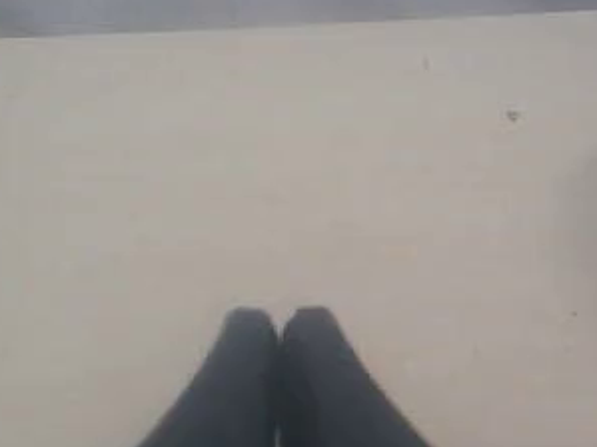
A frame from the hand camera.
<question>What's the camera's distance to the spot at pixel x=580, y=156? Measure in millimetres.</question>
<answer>around 554 millimetres</answer>
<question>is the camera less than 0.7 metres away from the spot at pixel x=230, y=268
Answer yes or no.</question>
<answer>yes</answer>
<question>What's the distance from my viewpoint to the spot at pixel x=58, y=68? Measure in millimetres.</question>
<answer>around 643 millimetres</answer>
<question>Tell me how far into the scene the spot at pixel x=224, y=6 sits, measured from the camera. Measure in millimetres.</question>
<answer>around 1041 millimetres</answer>
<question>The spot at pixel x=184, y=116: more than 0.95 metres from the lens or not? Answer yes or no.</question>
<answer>no</answer>
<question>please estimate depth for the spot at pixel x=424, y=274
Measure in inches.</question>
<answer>around 18.1 inches</answer>
